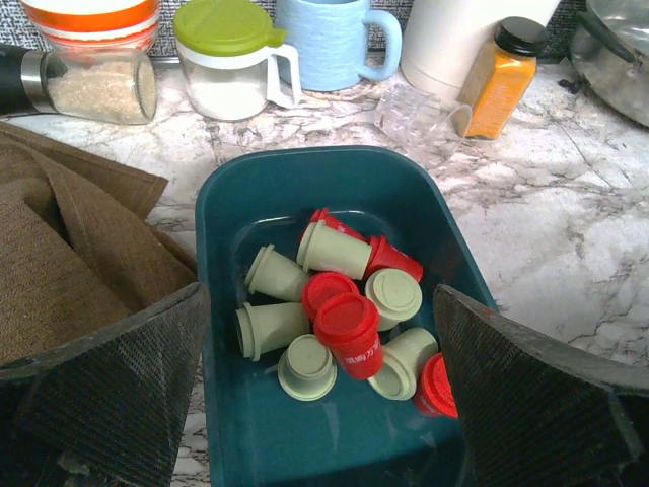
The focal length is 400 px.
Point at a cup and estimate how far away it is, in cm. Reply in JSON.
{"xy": [407, 354], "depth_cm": 23.8}
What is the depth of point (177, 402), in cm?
12.0
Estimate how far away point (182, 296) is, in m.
0.126
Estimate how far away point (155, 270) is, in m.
0.255
